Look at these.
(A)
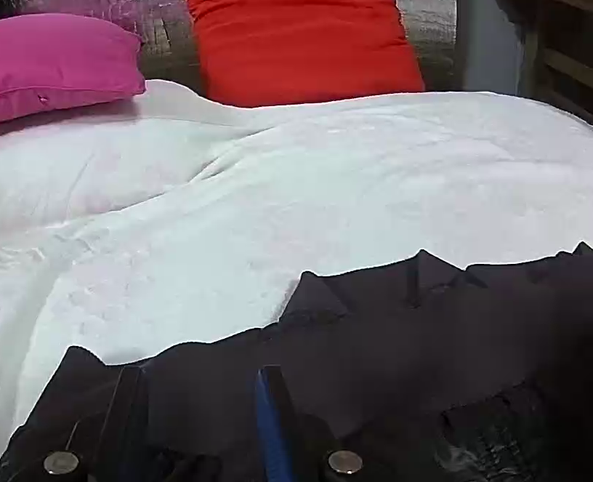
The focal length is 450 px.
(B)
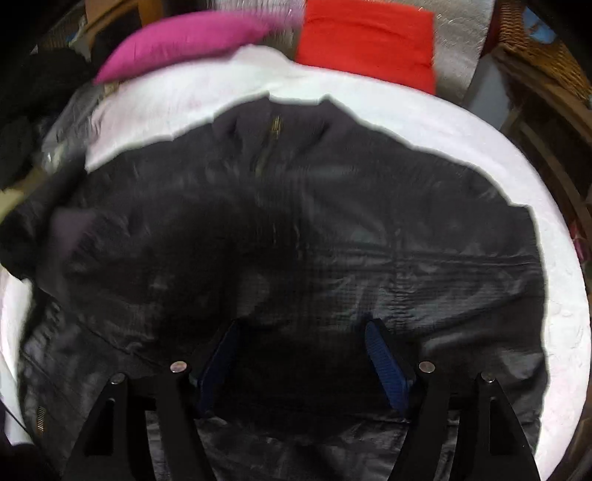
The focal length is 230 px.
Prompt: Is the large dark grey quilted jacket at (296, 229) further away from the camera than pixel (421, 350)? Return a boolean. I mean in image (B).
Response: true

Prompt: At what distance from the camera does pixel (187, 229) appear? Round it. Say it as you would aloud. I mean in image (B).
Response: five inches

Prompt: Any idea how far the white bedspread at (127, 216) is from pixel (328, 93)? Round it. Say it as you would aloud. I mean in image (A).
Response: nineteen inches

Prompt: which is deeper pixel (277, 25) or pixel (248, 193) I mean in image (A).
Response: pixel (277, 25)

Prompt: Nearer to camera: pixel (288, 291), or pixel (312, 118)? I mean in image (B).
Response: pixel (288, 291)

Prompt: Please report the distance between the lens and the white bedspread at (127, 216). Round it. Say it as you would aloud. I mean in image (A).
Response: eighteen inches

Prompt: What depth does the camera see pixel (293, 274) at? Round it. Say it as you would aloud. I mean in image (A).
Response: fourteen inches

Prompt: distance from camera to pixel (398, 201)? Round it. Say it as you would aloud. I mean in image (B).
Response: six inches

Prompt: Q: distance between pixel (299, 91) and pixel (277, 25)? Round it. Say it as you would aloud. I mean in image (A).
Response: six inches

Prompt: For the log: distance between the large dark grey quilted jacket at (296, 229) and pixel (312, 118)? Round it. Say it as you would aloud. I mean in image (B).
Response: six inches

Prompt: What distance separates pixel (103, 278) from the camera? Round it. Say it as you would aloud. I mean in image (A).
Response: fourteen inches

